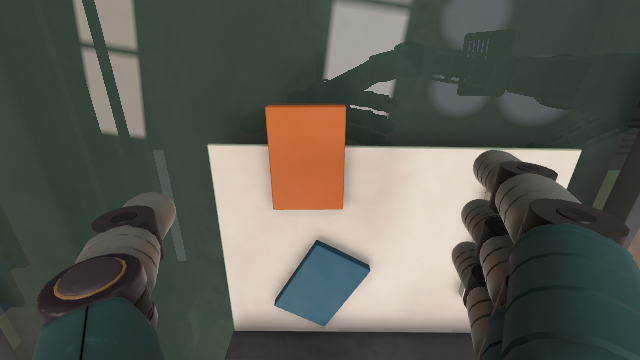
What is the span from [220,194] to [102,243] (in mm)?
226

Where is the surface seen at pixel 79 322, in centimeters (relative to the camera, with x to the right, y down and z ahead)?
(-8.1, 4.8, 9.3)

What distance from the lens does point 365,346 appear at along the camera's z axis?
432 millimetres

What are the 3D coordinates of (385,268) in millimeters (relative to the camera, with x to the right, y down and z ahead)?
(97, 131, 409)

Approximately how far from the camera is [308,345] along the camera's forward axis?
0.432 meters

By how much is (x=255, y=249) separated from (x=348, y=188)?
0.527 feet

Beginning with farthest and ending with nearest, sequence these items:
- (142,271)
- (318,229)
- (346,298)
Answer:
(346,298) → (318,229) → (142,271)

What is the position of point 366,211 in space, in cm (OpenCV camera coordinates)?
(6.2, 4.2, 37.2)

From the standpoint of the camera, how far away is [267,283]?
419mm

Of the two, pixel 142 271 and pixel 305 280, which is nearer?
pixel 142 271

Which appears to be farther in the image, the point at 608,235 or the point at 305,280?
the point at 305,280

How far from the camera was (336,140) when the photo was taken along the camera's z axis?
319 millimetres

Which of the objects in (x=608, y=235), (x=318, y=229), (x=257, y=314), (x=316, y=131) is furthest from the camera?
(x=257, y=314)

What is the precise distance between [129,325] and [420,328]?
472mm

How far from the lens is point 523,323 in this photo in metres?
0.065

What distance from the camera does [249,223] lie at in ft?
1.241

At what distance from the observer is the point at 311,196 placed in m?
0.347

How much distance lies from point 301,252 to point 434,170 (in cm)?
21.2

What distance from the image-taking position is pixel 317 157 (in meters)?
0.327

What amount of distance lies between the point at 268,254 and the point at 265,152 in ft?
0.503

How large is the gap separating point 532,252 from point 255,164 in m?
0.300

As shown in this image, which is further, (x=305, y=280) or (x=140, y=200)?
(x=305, y=280)

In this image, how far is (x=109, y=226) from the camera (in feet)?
0.500
